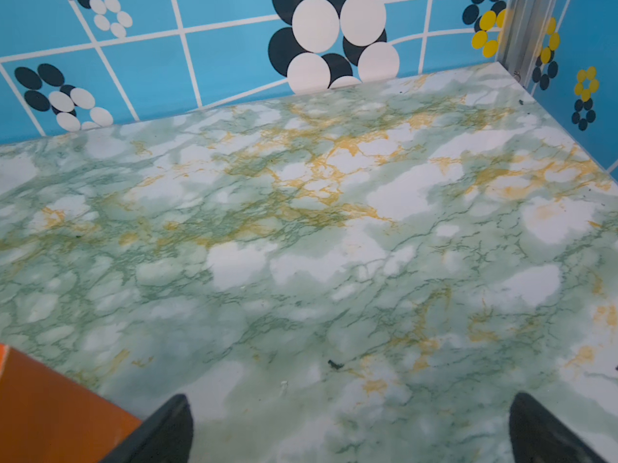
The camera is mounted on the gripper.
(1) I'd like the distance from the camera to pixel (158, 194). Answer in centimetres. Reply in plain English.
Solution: From the viewpoint of this photo, pixel (158, 194) is 32.1 centimetres away.
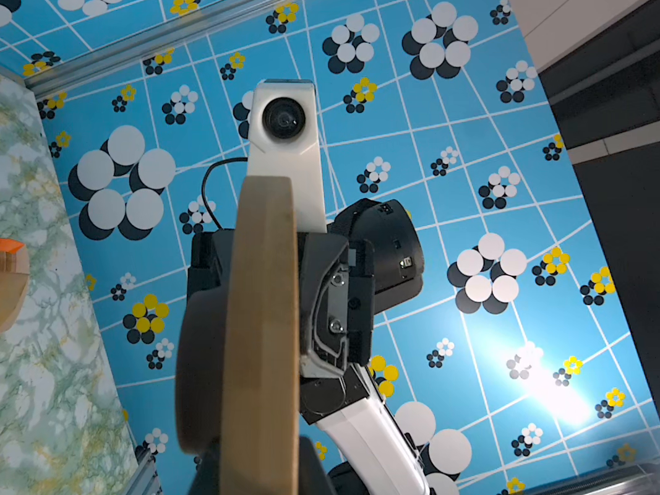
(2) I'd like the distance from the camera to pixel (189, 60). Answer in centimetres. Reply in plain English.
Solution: From the viewpoint of this photo, pixel (189, 60) is 79.3 centimetres away.
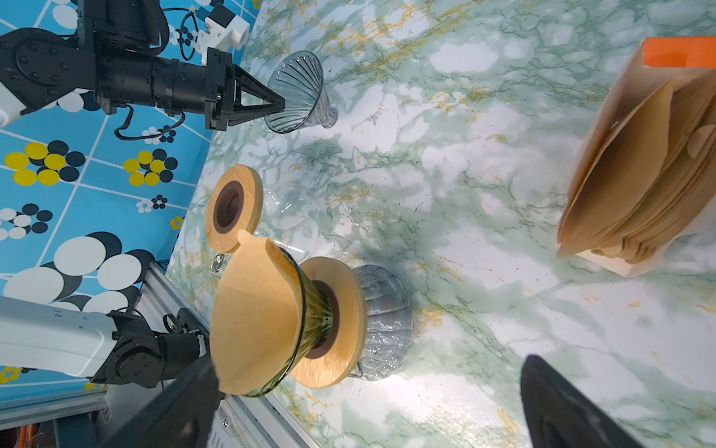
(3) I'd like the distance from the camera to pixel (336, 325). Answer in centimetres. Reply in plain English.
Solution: From the viewpoint of this photo, pixel (336, 325) is 26.0 centimetres away.
